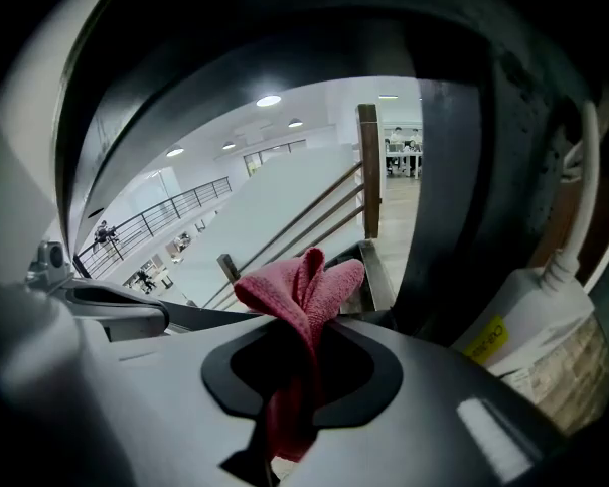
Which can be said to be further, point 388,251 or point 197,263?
point 197,263

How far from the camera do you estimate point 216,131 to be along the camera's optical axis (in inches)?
181.47

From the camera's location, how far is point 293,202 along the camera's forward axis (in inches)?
57.71

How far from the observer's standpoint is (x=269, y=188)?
143.7cm

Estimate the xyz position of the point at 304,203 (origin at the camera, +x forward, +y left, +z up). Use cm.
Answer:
(145.1, 0.1, 38.8)

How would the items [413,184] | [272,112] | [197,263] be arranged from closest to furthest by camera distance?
[197,263], [413,184], [272,112]

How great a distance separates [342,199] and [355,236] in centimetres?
41.5

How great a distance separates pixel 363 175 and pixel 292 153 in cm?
65.2

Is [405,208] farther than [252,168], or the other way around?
[252,168]

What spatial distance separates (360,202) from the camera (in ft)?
4.529

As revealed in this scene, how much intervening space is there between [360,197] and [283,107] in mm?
5246

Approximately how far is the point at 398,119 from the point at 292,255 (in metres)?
5.669

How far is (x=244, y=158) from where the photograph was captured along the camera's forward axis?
21.322 ft

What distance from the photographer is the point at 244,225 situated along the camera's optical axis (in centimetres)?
172.1

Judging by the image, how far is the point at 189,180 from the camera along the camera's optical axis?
5002 mm

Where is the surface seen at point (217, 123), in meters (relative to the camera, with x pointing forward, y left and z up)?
(4.153, 3.123, 4.278)

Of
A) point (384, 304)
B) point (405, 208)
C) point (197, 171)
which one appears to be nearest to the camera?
point (384, 304)

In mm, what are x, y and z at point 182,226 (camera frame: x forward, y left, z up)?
(4515, 4267, 565)

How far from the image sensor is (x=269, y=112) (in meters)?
4.322

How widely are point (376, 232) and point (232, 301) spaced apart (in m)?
2.676

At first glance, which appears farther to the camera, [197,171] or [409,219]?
[197,171]

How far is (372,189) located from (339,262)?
75.9 cm

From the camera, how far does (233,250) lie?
77.27 inches
